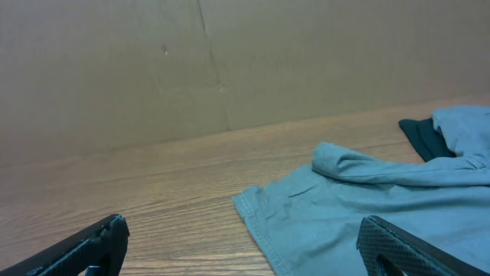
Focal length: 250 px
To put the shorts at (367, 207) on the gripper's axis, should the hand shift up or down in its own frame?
Down
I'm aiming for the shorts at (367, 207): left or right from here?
Right
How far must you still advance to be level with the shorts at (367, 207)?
About 18.6cm
